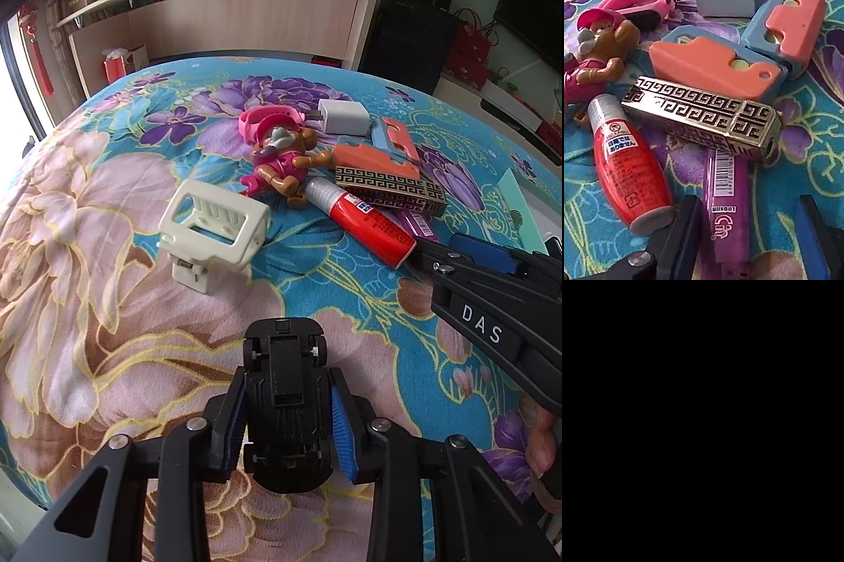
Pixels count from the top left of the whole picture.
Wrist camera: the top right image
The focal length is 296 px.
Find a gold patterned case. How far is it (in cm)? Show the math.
Location: (703, 117)
Edge pixels: (694, 141), (707, 92)
Apparent size = sqrt((707 - 694)^2 + (141 - 92)^2) = 51 px
Physical size ≈ 2.3 cm
Depth = focal length * physical size / apparent size = 296 * 2.3 / 51 = 13.3 cm
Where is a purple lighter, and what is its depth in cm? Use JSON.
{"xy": [726, 221], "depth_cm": 11.4}
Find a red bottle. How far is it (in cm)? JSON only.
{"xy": [631, 165], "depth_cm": 11.8}
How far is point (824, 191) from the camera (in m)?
0.13
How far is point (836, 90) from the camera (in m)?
0.16
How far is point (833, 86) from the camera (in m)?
0.16
